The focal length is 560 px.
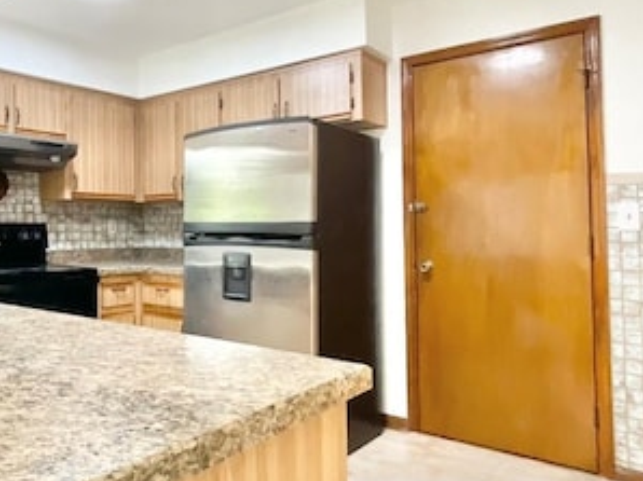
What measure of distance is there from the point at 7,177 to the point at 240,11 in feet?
6.02

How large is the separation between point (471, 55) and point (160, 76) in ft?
6.72

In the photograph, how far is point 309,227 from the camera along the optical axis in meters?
2.74

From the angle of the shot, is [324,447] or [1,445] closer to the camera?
[1,445]

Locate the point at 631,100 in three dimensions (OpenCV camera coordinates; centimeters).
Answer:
(130, -63, 279)

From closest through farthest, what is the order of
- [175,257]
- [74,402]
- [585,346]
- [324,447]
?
[74,402]
[324,447]
[585,346]
[175,257]

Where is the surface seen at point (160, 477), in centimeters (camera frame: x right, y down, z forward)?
(-15, 21, 49)

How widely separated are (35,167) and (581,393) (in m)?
3.17

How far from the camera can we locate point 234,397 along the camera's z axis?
2.20ft

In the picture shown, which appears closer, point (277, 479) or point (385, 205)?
point (277, 479)

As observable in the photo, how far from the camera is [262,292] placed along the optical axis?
2876 millimetres

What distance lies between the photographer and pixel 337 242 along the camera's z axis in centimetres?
291

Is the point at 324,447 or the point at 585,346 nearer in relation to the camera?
the point at 324,447

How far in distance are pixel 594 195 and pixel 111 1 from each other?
2564 millimetres

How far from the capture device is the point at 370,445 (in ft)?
10.2

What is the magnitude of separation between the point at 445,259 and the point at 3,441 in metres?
2.85

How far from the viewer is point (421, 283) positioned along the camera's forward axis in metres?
3.26

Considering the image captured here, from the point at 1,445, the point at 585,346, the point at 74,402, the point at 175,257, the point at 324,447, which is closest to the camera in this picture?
the point at 1,445

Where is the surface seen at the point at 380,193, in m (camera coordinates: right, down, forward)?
(0.30, -0.28, 3.35)

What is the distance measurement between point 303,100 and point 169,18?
948mm

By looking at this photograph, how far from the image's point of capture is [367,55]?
3125 millimetres

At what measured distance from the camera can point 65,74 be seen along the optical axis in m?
3.40

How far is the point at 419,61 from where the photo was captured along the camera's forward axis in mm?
3240
